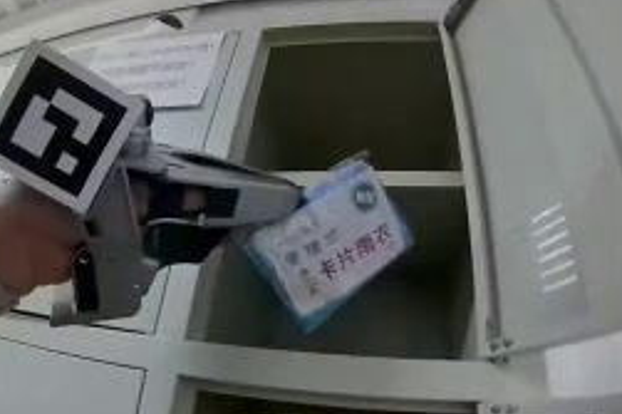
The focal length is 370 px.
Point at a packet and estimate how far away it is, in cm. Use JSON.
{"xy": [325, 249], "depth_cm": 27.2}
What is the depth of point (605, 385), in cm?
16.8
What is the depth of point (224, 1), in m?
1.328
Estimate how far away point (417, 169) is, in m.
0.688
